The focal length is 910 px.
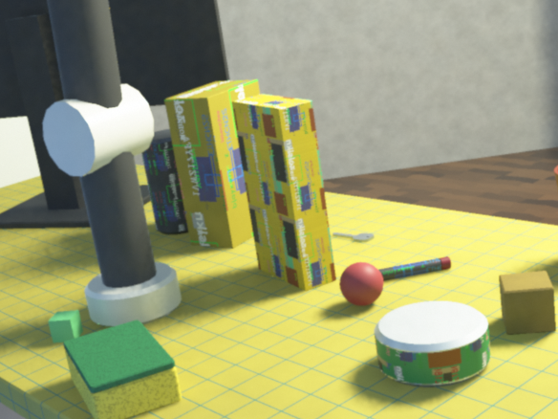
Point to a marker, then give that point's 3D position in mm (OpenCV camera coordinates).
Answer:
(416, 268), at (131, 56, 874)

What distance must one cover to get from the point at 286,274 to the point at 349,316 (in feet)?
0.38

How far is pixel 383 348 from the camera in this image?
0.68 metres

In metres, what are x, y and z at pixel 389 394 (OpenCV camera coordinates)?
(0.081, 0.135, 0.664)

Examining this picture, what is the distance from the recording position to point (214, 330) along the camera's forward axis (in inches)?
32.35

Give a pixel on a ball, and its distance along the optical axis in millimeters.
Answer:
(361, 283), 805 millimeters

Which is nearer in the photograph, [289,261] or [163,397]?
[163,397]

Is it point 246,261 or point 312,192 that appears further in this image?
point 246,261

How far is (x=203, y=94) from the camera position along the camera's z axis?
3.336 ft

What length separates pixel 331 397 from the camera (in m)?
0.67

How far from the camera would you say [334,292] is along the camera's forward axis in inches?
34.19

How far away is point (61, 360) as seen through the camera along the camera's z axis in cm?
80.7

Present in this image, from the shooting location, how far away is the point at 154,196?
1116mm

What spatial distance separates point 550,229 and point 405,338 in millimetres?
344

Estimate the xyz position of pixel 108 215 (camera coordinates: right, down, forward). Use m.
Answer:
(-0.159, 0.006, 0.843)

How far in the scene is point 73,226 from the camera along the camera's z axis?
4.004 feet

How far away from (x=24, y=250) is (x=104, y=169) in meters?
0.38

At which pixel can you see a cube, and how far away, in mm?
(527, 302), 718 mm

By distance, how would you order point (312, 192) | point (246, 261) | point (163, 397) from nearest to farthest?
1. point (163, 397)
2. point (312, 192)
3. point (246, 261)

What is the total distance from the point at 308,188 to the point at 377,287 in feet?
0.39
